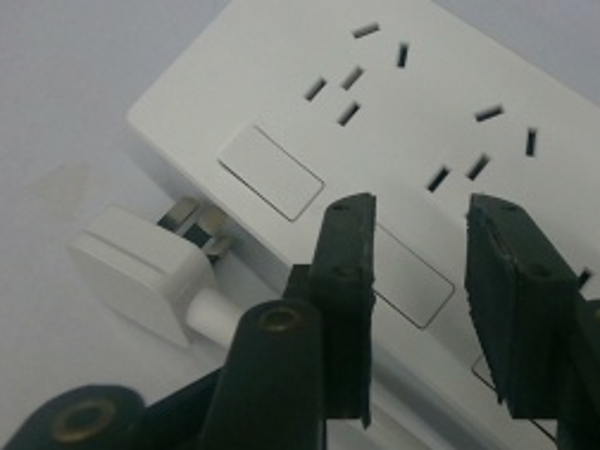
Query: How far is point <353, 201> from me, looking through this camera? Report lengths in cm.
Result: About 9.5 centimetres.
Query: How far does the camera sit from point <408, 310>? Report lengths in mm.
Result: Close to 127 millimetres.
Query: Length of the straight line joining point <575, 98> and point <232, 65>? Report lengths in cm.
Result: Just about 9.8 centimetres.
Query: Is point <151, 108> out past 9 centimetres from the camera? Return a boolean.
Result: true
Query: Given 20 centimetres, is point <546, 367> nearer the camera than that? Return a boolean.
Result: true
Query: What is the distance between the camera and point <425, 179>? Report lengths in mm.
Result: Looks like 134 millimetres.
